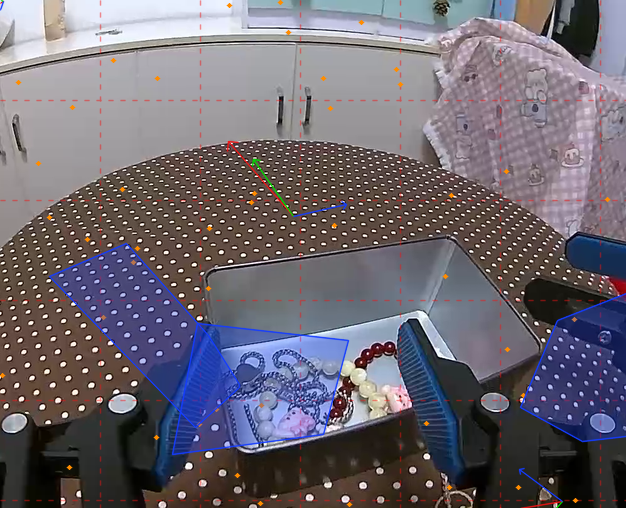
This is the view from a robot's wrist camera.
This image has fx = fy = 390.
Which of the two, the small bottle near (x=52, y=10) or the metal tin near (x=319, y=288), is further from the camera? the small bottle
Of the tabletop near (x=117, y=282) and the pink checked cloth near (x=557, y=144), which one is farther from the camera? the pink checked cloth
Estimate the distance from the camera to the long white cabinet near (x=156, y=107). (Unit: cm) 81.7 cm
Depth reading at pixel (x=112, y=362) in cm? 20.3 cm
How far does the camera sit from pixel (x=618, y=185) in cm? 73.5 cm
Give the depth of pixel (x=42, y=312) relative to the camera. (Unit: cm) 22.0 cm
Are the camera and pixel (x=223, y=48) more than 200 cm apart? no
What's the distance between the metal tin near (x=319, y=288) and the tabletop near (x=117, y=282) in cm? 15.0 cm
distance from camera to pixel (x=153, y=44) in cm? 72.5 cm
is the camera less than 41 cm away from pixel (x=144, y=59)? no
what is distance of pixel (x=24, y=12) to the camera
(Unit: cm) 84.5 cm
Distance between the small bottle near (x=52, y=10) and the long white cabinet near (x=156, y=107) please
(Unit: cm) 56.9 cm
